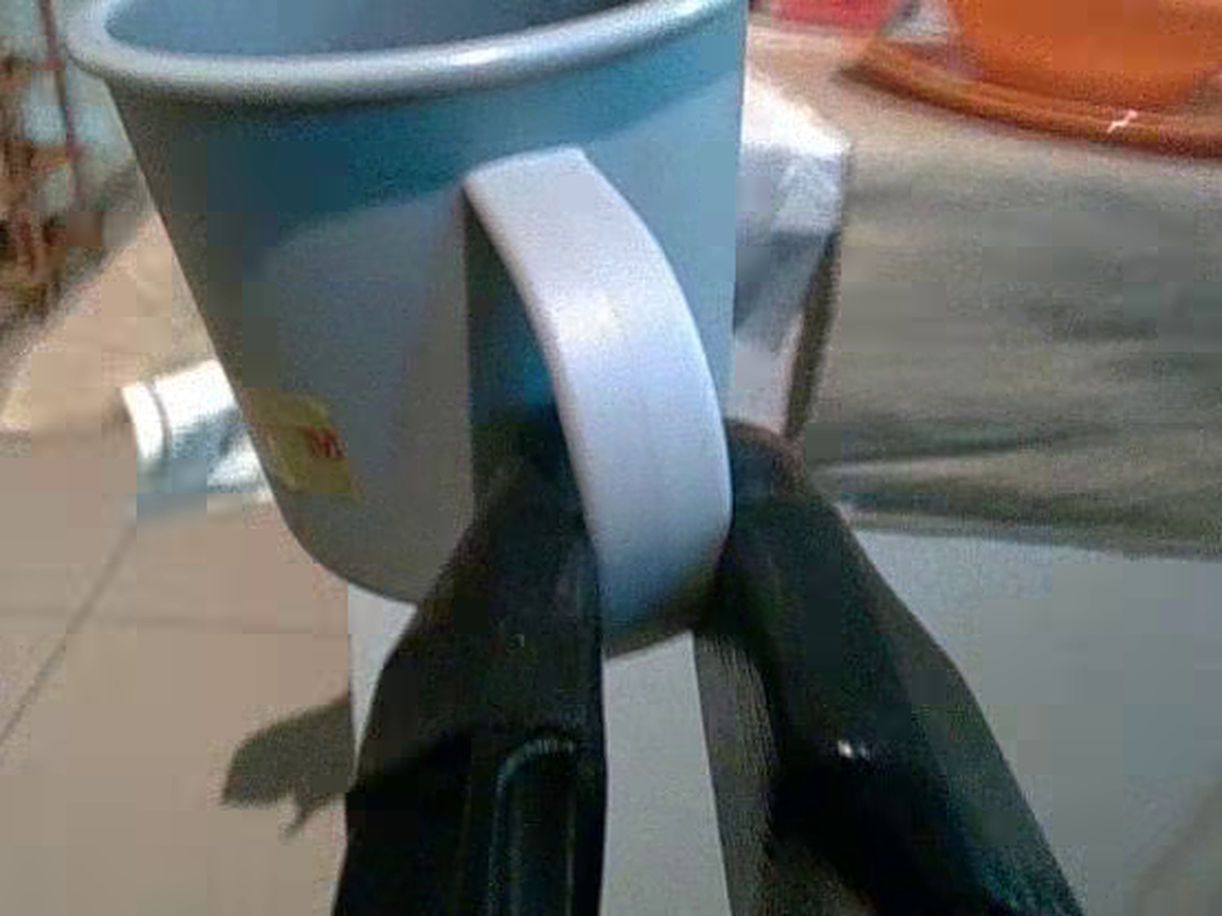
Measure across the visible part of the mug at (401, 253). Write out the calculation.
Real size ≈ 7.6 cm
Endpoints: (169, 237), (732, 276)
Size in the image = √((732 - 169)² + (276 - 237)²) = 564 px
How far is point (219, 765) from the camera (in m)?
0.931
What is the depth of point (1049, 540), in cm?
45.5
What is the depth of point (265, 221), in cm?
9.4
